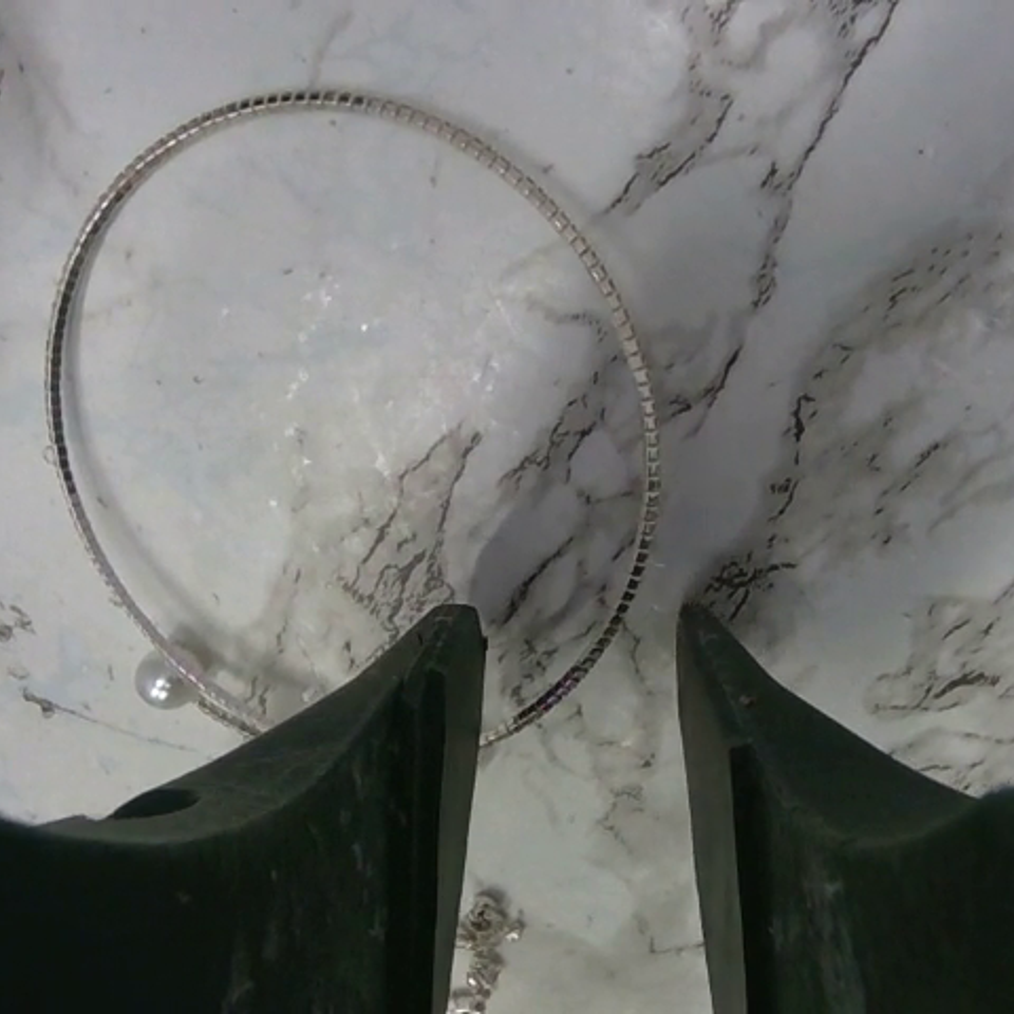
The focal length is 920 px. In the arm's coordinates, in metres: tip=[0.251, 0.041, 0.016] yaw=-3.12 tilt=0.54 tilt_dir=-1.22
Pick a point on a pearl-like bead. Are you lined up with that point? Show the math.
Pearl-like bead: at (165, 687)
Spot straight below the gripper: (583, 614)
Gap right in the image ≈ -0.081 m
Gap up in the image ≈ -0.022 m
Image right, in the arm's axes = (cos(yaw), sin(yaw)) = (cos(-3.12), sin(-3.12)) = (-1.000, -0.022)
Image up, in the arm's axes = (-sin(yaw), cos(yaw)) = (0.022, -1.000)
Move = gap right · image right + gap up · image up = -0.081 · (-1.000, -0.022) + (-0.022) · (0.022, -1.000) = (0.081, 0.024) m
Goal = tip + move = (0.251, 0.041) + (0.081, 0.024) = (0.332, 0.065) m
Distance to move = √(0.081² + 0.024²) = 0.084 m
Lined up (within 0.02 m)? 0.084 ≥ 0.02, so no
